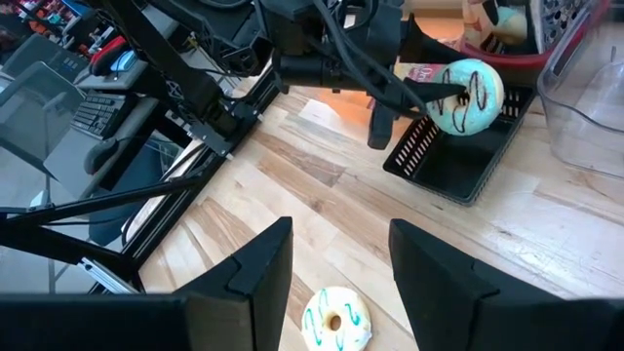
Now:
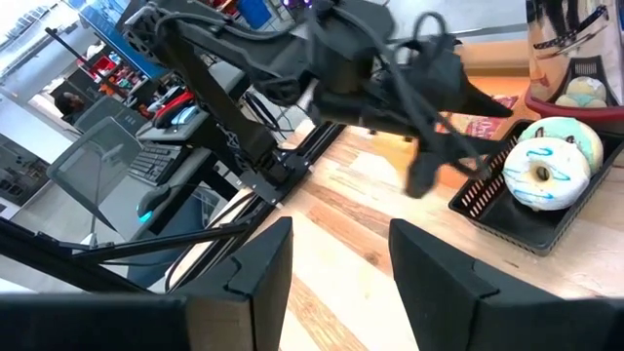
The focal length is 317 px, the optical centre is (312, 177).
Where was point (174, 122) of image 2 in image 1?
[113, 68]
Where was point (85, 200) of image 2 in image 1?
[28, 156]
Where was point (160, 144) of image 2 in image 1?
[103, 93]
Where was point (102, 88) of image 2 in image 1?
[32, 23]
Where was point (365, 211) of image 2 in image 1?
[311, 160]
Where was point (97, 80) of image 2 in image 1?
[23, 15]
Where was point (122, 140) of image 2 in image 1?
[62, 88]
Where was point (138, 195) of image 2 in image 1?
[84, 150]
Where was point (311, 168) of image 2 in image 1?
[260, 117]
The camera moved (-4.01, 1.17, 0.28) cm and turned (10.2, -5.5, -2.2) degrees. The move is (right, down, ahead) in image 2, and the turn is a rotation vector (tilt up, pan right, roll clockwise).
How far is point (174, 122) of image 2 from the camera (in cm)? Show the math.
In image 1: (113, 68)
Lens distortion: small
With the camera's turn undone = (113, 68) rotated by (-10.2, 5.5, 2.2) degrees = (163, 126)
Disparity in x = 163 - 174 = -11 px
Pixels from centre = 163 - 312 = -149 px
Depth = (focal length × move right - pixels from centre × move ahead) / disparity = (317 × (-4.01) - (-149) × 0.28) / (-11) = (-1271.17 - (-41.72)) / (-11) = -1229.45 / (-11) = 111.8 cm
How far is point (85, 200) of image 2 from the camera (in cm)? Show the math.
In image 1: (28, 156)
Lens distortion: small
With the camera's turn undone = (28, 156) rotated by (-10.2, 5.5, 2.2) degrees = (78, 203)
Disparity in x = 78 - 85 = -7 px, too small to triangulate
Depth by eye ≈ 163.1 cm
